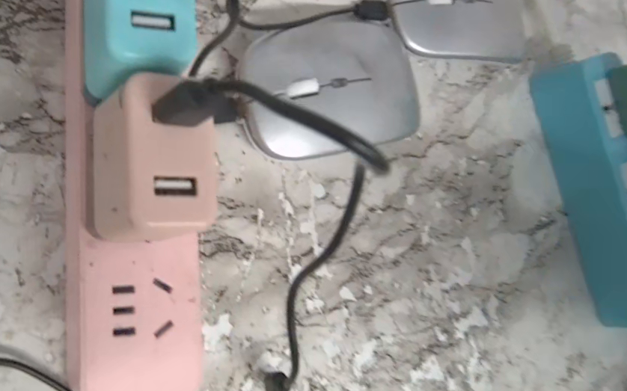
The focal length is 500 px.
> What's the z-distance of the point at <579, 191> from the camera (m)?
That's 0.381 metres.
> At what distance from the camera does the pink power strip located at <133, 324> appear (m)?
The depth is 0.161 metres.
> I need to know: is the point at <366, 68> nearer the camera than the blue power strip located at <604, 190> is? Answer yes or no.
yes
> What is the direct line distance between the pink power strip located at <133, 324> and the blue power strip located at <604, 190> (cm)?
Somewhere around 31.3 centimetres.
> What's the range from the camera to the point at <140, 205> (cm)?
12.3 centimetres or so.
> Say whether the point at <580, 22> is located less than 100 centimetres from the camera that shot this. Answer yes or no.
yes
